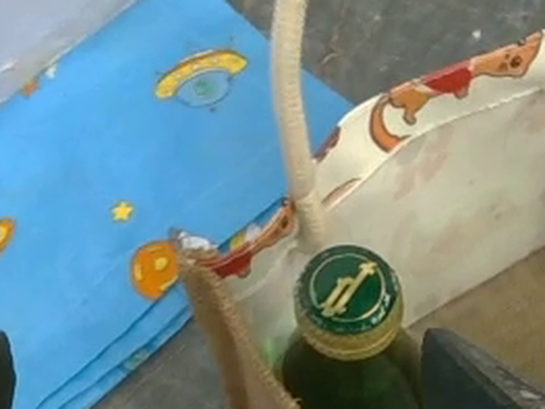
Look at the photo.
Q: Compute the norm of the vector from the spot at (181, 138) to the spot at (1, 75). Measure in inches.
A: 4.5
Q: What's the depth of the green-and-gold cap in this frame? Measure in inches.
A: 8.0
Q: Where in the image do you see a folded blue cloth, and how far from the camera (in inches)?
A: (48, 235), 16.8 inches
